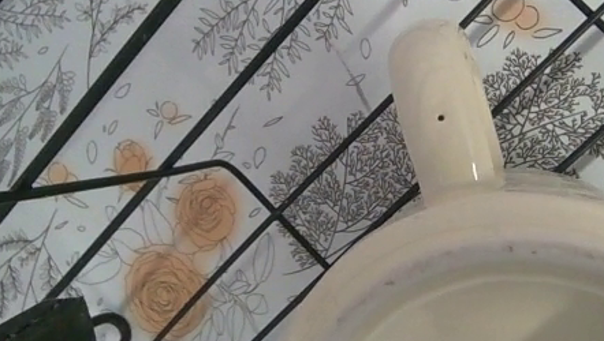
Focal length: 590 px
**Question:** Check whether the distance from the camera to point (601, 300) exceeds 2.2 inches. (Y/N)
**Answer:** Y

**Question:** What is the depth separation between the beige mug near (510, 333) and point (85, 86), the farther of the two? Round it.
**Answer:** Point (85, 86) is 6 inches farther back.

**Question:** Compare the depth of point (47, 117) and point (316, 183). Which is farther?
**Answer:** The farther one is point (47, 117).

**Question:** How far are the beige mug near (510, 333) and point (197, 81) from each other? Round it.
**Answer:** They're about 7 inches apart.

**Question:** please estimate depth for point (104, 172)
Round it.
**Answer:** 10 inches from the camera.

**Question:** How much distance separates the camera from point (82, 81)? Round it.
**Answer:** It's 10 inches away.

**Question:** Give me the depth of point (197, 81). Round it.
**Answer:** The camera is 9 inches from point (197, 81).

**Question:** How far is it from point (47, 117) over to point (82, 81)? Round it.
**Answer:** Straight line: 1 inch.

